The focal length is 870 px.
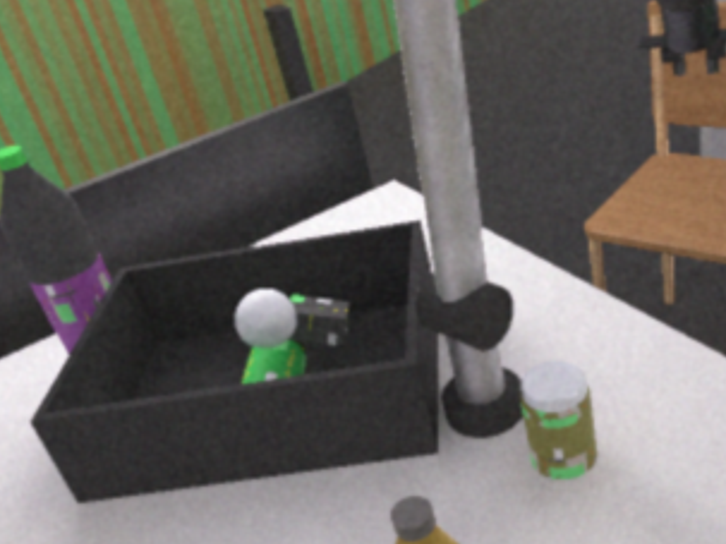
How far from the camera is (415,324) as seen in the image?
0.899m

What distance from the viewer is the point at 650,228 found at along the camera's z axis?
1896 mm

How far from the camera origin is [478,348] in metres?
0.838

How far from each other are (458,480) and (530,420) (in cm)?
11.1

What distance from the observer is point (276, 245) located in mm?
1122

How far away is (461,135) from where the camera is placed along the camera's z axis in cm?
76.3

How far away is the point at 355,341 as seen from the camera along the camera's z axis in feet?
3.631

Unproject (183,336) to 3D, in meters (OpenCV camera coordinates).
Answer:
(-0.240, 0.089, 1.206)

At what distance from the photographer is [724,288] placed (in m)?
2.398

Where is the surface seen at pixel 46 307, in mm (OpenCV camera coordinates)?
(-387, 46, 1119)

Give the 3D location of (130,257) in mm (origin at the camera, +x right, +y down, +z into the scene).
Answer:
(-369, -21, 1443)

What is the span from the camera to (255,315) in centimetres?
95.9

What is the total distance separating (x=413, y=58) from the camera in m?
0.733
